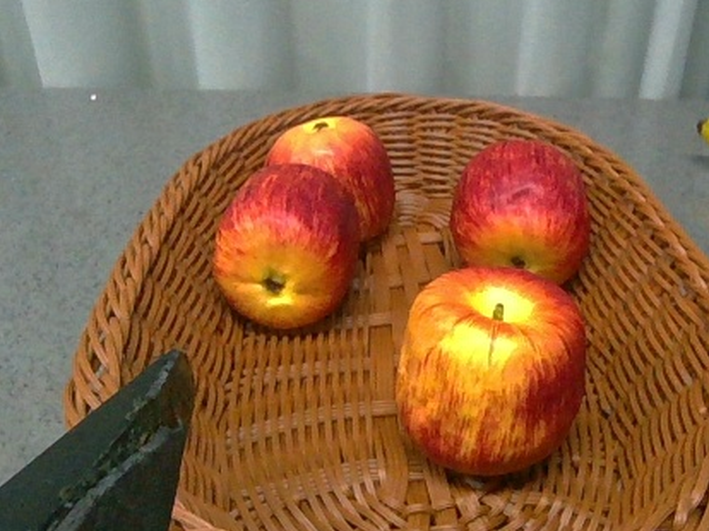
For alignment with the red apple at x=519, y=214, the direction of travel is right.
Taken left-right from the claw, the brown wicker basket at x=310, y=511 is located 4.3 centimeters to the left.
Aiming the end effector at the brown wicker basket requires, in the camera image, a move down.
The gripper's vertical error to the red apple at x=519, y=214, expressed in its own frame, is 8.7 centimeters down.
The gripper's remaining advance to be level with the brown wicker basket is 7.8 centimeters.
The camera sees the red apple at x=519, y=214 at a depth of 31.5 centimeters.
